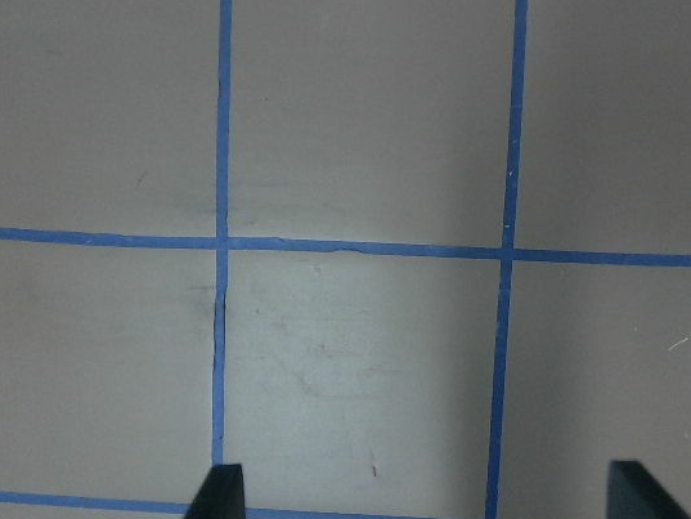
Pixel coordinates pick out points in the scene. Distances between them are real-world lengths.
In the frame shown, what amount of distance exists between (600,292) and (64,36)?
19.45 inches

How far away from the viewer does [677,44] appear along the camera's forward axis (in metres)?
0.464

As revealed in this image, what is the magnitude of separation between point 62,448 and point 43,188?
0.228 m

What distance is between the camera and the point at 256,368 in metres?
0.517

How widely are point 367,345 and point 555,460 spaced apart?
0.620 feet

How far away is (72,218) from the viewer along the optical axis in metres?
0.519

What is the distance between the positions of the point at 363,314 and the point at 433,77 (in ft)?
0.671

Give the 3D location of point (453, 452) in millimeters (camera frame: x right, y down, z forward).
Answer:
(93, 167, 509)

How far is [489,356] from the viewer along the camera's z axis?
0.499 metres

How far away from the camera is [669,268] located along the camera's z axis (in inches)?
18.89

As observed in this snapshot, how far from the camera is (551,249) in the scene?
487 mm

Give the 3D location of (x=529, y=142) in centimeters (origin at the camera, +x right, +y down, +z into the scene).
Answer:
(15.1, -9.6, 48.1)

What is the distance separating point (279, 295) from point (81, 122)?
0.220 metres

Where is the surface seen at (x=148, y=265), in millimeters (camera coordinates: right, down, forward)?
(-167, 6, 517)

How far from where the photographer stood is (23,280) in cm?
52.8

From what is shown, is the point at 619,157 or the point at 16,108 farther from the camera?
the point at 16,108

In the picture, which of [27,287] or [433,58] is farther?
[27,287]

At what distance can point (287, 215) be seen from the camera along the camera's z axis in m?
0.504

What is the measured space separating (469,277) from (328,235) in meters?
0.123

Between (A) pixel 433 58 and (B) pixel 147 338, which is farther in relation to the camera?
(B) pixel 147 338

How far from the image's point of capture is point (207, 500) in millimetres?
128
